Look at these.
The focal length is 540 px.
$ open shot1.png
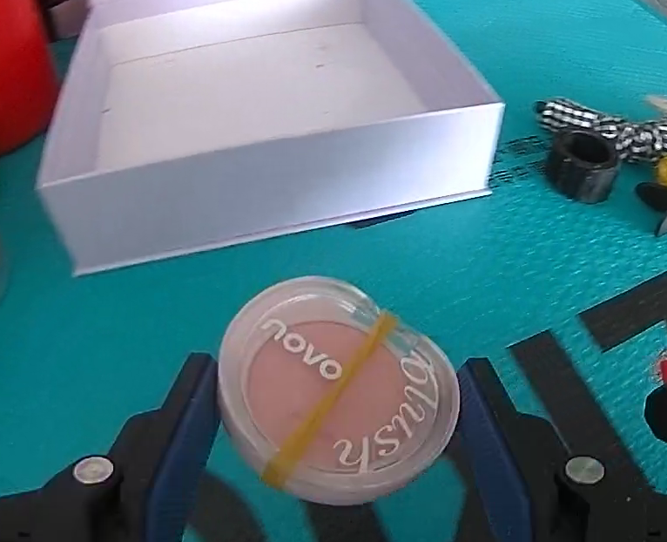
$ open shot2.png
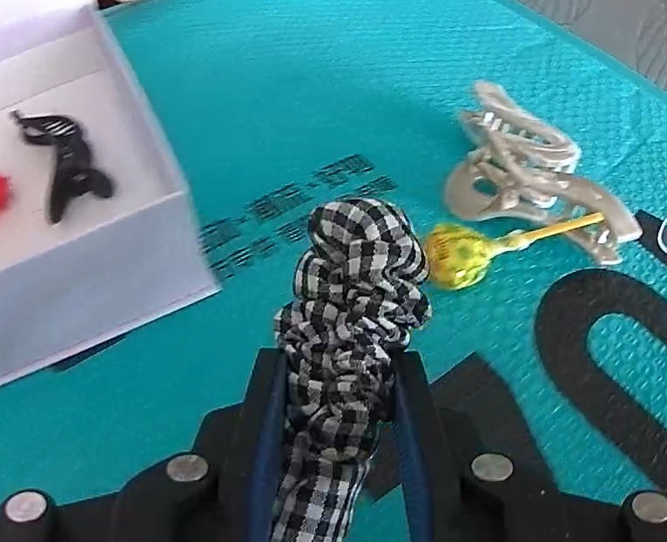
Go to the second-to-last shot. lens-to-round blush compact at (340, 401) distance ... 0.11 meters
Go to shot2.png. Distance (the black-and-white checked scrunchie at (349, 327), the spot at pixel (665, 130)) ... 0.30 meters
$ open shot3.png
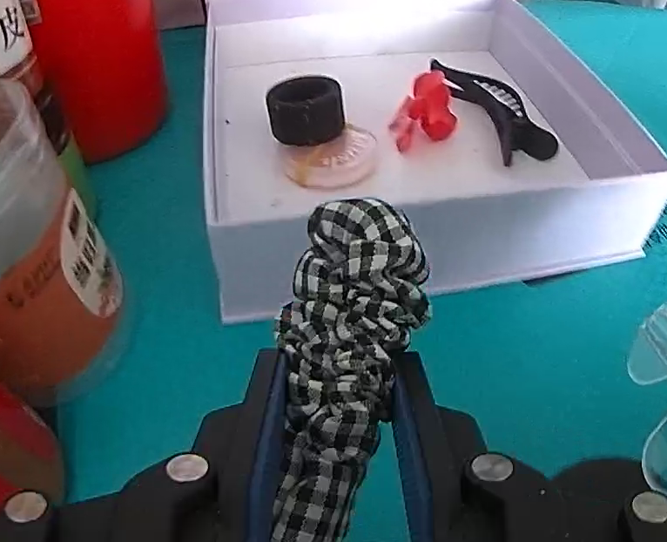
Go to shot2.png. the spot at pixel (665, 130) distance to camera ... 0.29 meters
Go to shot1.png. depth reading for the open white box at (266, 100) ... 0.34 meters
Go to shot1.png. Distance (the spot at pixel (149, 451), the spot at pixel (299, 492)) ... 0.03 meters
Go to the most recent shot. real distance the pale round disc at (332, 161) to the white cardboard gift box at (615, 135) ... 0.16 meters
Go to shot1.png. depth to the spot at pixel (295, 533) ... 0.18 meters
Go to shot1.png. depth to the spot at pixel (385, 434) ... 0.11 meters
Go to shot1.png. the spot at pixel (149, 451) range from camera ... 0.09 meters
